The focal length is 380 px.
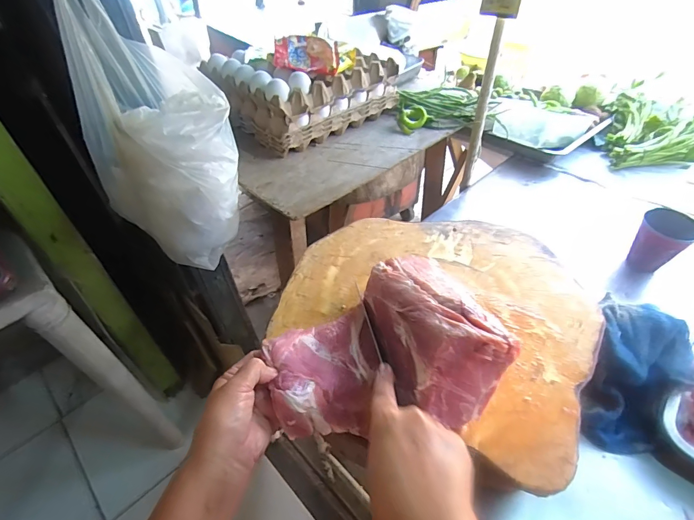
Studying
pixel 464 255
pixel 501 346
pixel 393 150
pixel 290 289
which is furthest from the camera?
pixel 393 150

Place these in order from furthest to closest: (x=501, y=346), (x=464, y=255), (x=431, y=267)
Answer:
(x=464, y=255) > (x=431, y=267) > (x=501, y=346)

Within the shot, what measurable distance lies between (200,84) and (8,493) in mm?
1212

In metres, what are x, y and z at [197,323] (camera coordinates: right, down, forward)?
(-0.400, 0.170, 1.013)

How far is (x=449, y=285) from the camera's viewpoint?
418 mm

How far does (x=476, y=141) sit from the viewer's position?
0.789 meters

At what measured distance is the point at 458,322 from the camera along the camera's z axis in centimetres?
36.4

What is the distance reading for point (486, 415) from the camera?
398mm

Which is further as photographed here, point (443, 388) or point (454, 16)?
point (454, 16)

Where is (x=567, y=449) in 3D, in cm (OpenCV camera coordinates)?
(21.8, 18.7, 37.4)

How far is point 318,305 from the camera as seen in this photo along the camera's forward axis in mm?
504

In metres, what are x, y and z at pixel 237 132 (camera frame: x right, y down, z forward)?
(-0.219, -0.255, 0.754)

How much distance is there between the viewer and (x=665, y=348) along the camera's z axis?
48.6 cm

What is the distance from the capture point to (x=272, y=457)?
1.119 meters

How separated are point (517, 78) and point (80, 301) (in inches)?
55.73

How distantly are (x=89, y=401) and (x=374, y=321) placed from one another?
1198 millimetres

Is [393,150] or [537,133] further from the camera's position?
[537,133]

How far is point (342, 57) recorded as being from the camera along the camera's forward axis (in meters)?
0.741

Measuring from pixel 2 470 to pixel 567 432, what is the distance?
1403mm

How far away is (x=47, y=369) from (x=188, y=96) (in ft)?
3.839

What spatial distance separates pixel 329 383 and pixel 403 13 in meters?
1.139

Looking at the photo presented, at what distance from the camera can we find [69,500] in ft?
3.360

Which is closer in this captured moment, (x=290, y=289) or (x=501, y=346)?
(x=501, y=346)
